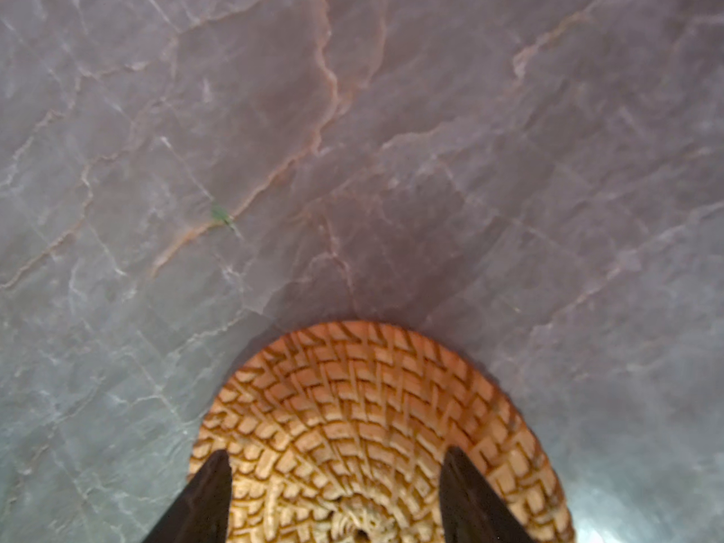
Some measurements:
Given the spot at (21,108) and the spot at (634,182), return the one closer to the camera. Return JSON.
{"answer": "spot at (634,182)"}
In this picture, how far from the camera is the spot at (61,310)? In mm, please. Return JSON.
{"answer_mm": 126}
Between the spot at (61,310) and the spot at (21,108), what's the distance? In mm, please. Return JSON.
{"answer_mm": 71}
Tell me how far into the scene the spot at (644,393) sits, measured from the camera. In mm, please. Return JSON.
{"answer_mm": 103}
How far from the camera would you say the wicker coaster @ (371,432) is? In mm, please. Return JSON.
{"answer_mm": 105}
